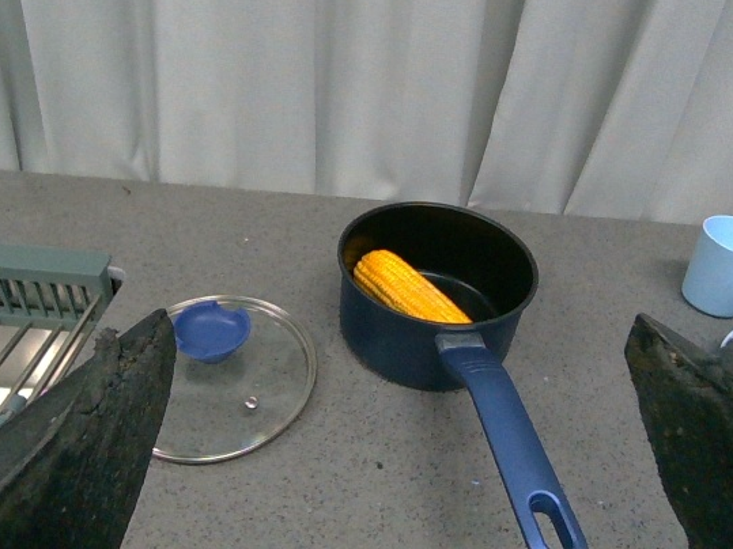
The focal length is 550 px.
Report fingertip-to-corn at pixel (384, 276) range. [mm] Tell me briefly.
390 millimeters, roughly.
